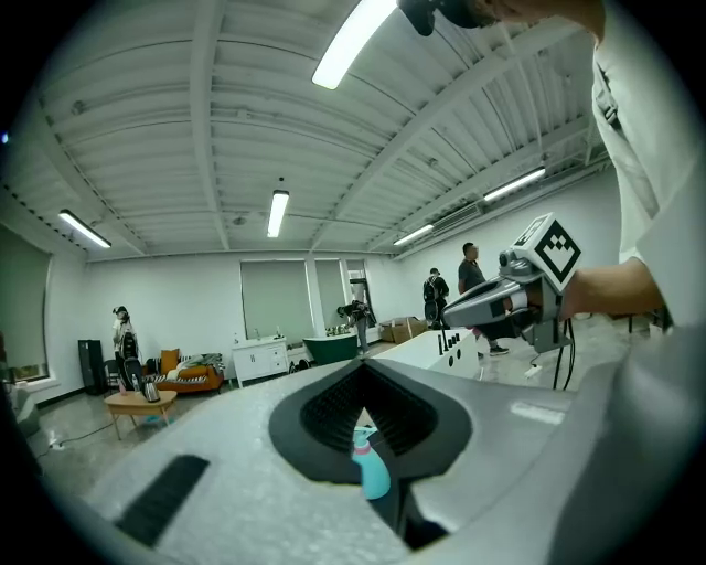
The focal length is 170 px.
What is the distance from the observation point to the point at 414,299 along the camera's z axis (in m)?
5.21

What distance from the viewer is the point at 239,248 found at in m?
3.10

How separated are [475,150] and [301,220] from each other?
3081 millimetres

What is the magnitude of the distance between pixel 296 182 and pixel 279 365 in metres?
3.11

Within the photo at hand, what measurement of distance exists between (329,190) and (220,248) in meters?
2.60

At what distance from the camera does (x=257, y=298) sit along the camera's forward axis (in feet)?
11.06

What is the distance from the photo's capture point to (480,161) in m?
1.91

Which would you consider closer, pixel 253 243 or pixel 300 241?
pixel 253 243

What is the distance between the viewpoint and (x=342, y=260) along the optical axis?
4658 millimetres

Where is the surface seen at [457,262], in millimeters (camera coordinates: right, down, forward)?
(2679, -487, 4099)

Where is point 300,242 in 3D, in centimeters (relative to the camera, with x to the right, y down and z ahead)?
(-137.8, -91.5, 384.4)

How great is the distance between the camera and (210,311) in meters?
2.72

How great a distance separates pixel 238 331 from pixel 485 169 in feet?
18.08

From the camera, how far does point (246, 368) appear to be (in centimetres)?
243.8

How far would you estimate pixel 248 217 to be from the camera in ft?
7.17

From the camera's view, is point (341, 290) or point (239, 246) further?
point (341, 290)

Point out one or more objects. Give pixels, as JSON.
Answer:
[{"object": "bottle", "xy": [373, 468]}]

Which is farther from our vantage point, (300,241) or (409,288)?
(409,288)
